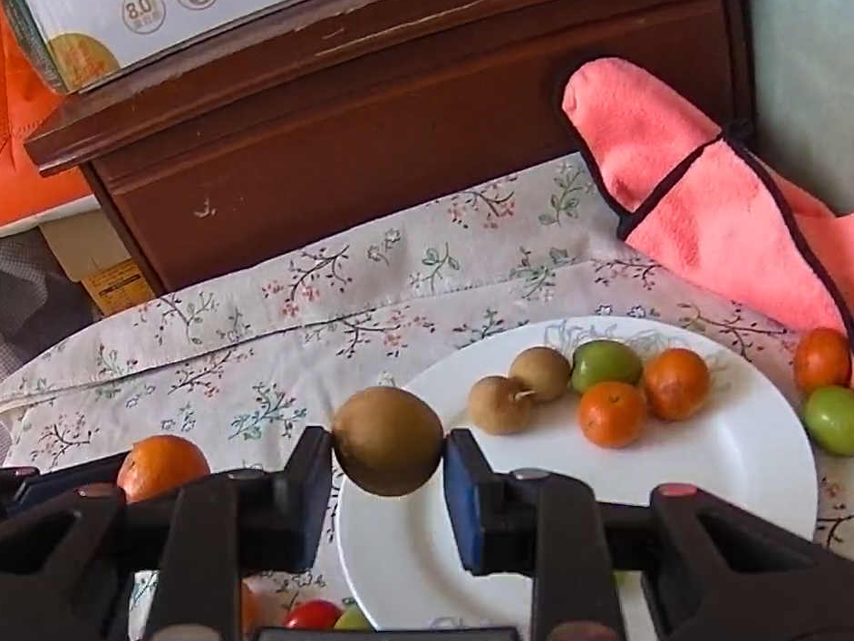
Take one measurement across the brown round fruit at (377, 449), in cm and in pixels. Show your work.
Real size ≈ 2.2 cm
Edge pixels: (349, 478), (424, 403)
Apparent size = √((424 - 349)² + (478 - 403)²) = 106 px
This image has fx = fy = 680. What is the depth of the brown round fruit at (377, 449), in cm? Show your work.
Depth = focal length × real size / apparent size = 680 × 2.2 / 106 = 14.1 cm
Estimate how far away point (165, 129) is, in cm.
40.9
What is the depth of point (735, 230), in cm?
34.1
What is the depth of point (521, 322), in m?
0.379
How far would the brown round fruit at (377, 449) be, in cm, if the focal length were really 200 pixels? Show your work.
Depth = focal length × real size / apparent size = 200 × 2.2 / 106 = 4.2 cm
